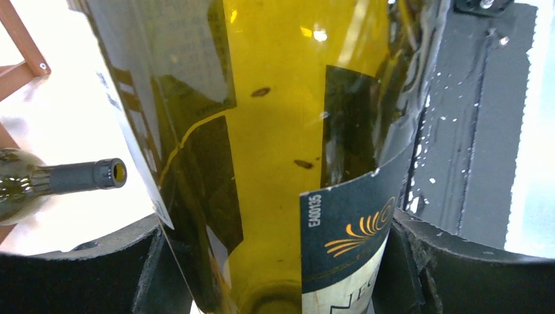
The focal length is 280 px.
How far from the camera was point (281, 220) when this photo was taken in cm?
6.9

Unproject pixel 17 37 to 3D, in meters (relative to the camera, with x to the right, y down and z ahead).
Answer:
(-0.304, -0.137, 0.322)

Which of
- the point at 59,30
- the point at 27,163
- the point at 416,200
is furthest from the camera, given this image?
the point at 59,30

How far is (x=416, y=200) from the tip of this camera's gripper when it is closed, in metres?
0.247

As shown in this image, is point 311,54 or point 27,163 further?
point 27,163

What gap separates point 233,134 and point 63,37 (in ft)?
1.440

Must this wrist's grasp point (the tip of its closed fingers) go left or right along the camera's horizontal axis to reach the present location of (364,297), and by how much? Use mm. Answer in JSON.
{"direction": "right", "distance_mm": 26}

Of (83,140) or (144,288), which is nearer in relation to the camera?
(144,288)

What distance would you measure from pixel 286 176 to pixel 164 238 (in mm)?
46

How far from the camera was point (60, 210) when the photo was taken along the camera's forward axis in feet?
1.116

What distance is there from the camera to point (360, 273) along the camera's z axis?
79mm

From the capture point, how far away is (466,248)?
0.235ft

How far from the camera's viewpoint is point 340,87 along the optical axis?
0.060 m

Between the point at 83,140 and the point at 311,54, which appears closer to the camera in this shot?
the point at 311,54

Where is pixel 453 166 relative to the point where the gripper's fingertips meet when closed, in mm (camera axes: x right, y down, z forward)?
(206, -8, 187)

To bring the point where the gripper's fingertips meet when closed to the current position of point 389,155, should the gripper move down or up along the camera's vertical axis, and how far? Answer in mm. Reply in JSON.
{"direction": "up", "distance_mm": 20}

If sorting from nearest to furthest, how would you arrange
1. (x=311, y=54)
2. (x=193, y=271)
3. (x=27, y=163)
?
(x=311, y=54), (x=193, y=271), (x=27, y=163)

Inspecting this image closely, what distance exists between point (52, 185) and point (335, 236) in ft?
0.952

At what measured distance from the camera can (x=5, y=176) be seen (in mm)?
249

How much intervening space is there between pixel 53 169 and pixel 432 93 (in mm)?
419

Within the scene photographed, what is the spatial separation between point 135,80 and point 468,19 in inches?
17.02

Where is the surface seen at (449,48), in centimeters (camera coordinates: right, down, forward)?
(21.2, -13.8, 35.4)

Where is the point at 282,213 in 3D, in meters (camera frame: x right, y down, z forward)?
(0.000, 0.014, 0.068)

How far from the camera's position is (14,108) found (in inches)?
14.04

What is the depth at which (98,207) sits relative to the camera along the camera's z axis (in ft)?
1.117

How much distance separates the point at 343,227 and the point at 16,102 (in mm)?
466

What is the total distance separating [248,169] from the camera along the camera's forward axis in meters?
0.066
